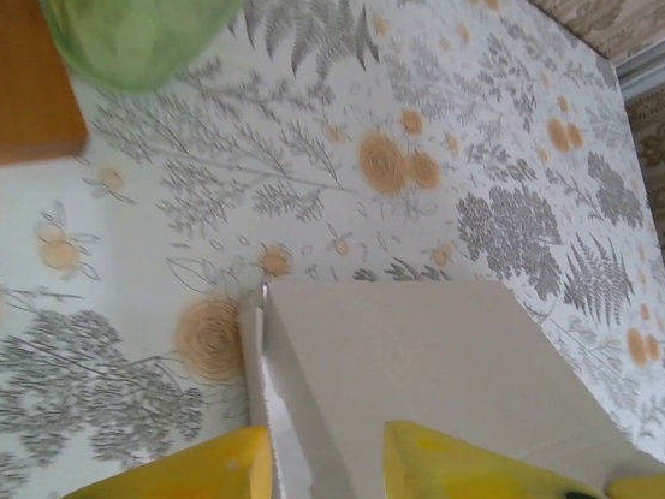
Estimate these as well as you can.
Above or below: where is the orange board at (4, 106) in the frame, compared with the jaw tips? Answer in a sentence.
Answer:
In the frame, the orange board at (4, 106) is above the jaw tips.
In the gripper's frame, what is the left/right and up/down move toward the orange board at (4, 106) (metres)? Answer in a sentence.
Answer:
To center the orange board at (4, 106) on the tool axis, the gripper moves 0.124 metres to the left and 0.053 metres up.
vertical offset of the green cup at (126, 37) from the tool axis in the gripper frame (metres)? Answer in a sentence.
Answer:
The up/down offset of the green cup at (126, 37) from the tool axis, in the gripper's frame, is 0.076 metres up.
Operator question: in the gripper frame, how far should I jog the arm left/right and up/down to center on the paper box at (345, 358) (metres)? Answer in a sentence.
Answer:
To center the paper box at (345, 358) on the tool axis, the gripper moves 0.010 metres to the right and 0.052 metres down.
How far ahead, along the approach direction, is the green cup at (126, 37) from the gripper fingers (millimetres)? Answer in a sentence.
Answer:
The forward offset of the green cup at (126, 37) from the gripper's fingertips along the approach axis is 135 millimetres.
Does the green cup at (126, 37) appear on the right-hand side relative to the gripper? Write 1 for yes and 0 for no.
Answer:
0
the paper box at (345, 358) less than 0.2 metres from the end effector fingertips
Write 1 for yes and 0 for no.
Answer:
1
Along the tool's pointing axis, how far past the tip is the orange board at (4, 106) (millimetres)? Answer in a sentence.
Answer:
The approach depth from the fingertips to the orange board at (4, 106) is about 120 millimetres.
